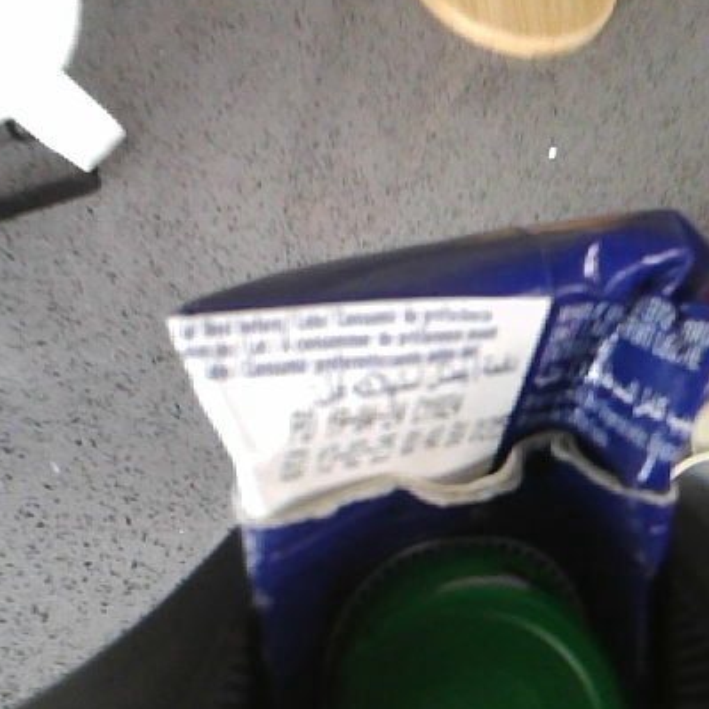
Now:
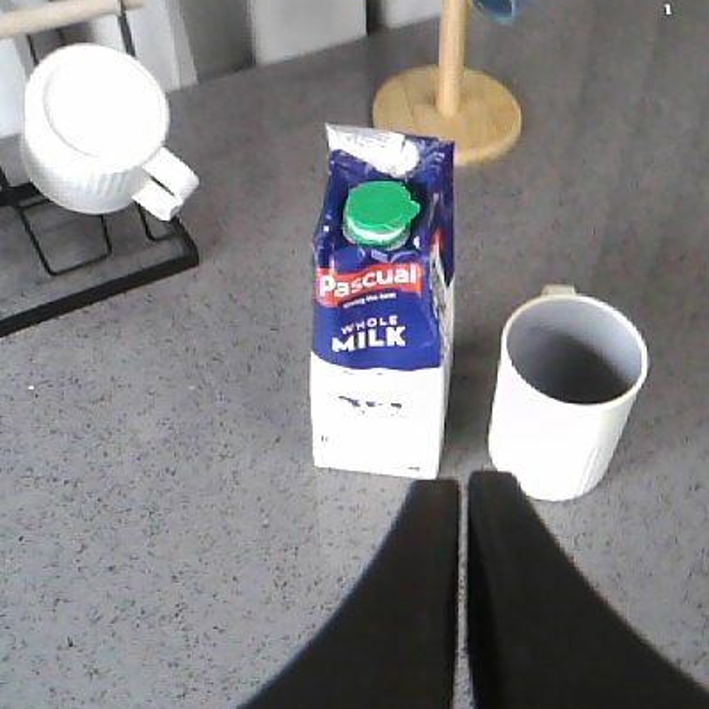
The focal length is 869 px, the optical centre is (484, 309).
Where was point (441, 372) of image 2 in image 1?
hidden
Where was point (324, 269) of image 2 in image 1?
hidden
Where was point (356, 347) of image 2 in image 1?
hidden
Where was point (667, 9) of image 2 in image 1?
out of view
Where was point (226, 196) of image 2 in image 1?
[151, 52]
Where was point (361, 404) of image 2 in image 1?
hidden
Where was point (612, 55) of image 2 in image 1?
out of view
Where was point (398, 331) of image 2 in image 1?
hidden
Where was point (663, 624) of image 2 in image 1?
out of view
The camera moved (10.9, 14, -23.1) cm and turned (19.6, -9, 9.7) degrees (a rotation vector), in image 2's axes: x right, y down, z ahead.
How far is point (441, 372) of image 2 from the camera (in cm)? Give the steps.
In image 1: hidden, so can't triangulate
Depth ≈ 45.7 cm
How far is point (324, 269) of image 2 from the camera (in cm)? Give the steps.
In image 1: hidden, so can't triangulate
Depth ≈ 40.8 cm
